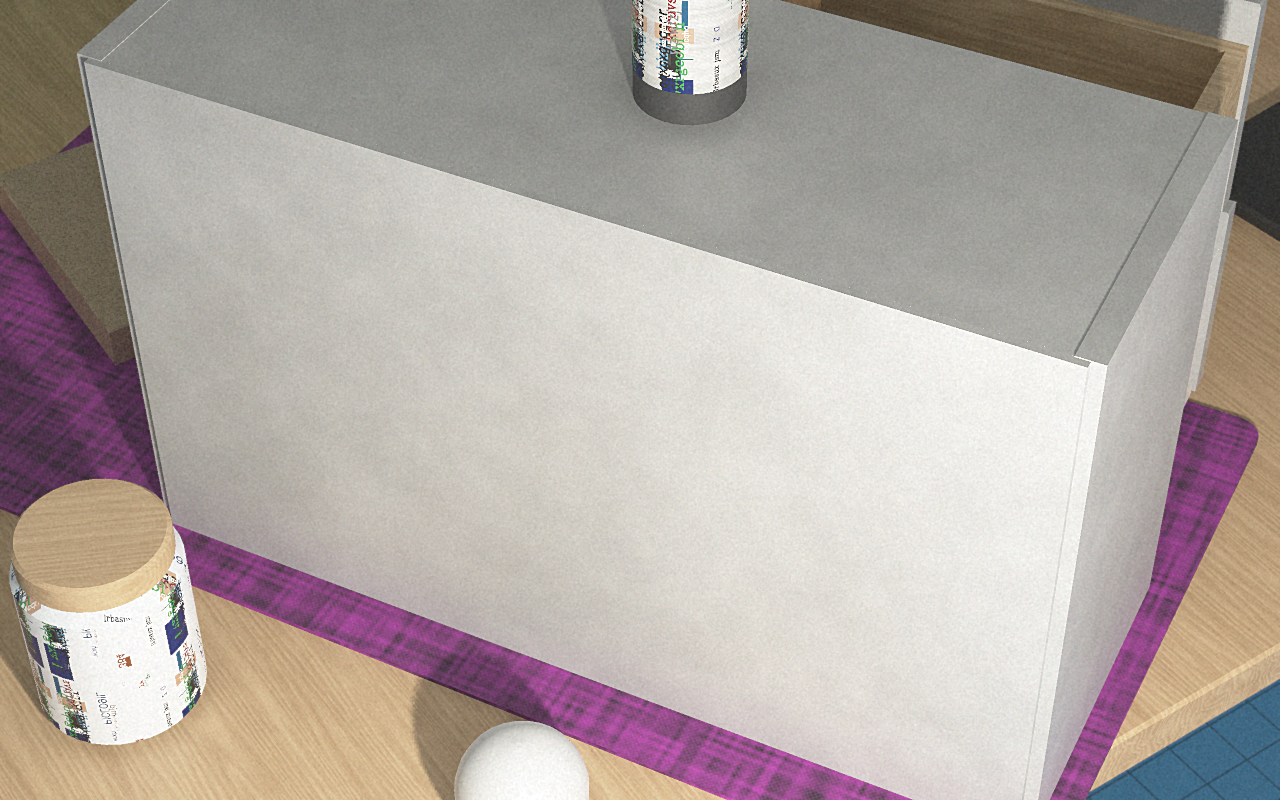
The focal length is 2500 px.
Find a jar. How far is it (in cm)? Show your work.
Position in the image: (107, 611)
Endpoints: (76, 482), (140, 739)
Apparent size = √((140 - 76)² + (739 - 482)²) = 265 px
True size ≈ 11.7 cm
Depth = focal length × true size / apparent size = 2500 × 11.7 / 265 = 110.4 cm
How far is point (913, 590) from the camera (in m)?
0.99
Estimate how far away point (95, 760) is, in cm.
109.9
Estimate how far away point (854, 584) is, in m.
1.01
